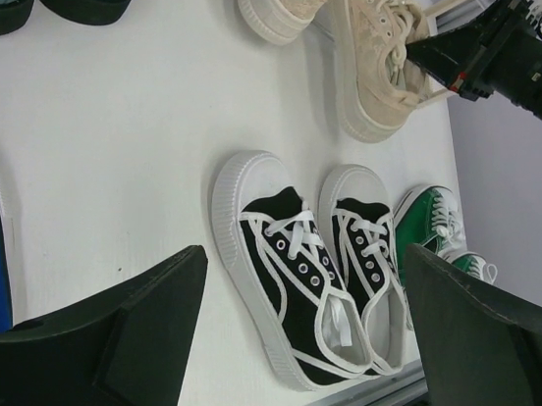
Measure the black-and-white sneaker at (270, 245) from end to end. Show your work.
Real size ≈ 23.0 cm
Edges: (230, 159), (335, 381)
Apparent size = sqrt((335 - 230)^2 + (381 - 159)^2) = 246 px
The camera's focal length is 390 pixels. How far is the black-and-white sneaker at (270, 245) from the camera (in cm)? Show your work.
Distance = focal length * real size / apparent size = 390 * 23.0 / 246 = 36.5 cm
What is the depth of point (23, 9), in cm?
26.3
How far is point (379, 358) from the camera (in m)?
0.38
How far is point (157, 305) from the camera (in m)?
0.10
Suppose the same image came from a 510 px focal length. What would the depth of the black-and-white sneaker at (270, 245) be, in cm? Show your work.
Distance = focal length * real size / apparent size = 510 * 23.0 / 246 = 47.7 cm
